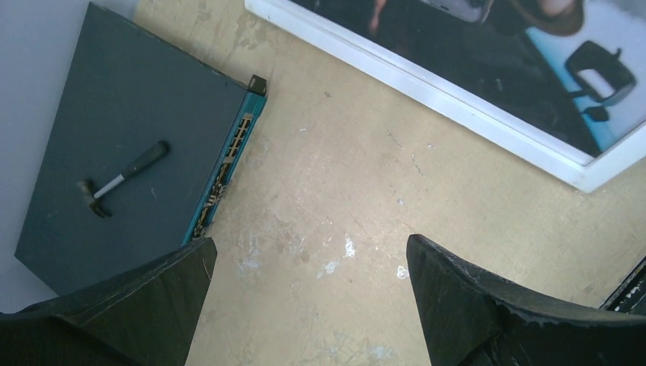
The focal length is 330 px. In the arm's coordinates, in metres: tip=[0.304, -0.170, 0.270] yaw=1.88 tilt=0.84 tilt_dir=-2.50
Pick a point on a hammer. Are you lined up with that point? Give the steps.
Hammer: pixel (155, 152)
Spot straight below the gripper: (392, 196)
Error right in the image ~ -0.299 m
Error up in the image ~ 0.053 m
Image right, in the arm's axes = (cos(yaw), sin(yaw)) = (cos(1.88), sin(1.88)) = (-0.304, 0.953)
Image up, in the arm's axes = (-sin(yaw), cos(yaw)) = (-0.953, -0.304)
Move = error right * image right + error up * image up = -0.299 * (-0.304, 0.953) + 0.053 * (-0.953, -0.304) = (0.040, -0.301) m
Goal = tip + move = (0.304, -0.170) + (0.040, -0.301) = (0.344, -0.471) m
Distance to move = sqrt(0.040**2 + (-0.301)**2) = 0.304 m
Lined up (within 0.02 m)? 0.304 >= 0.02, so no
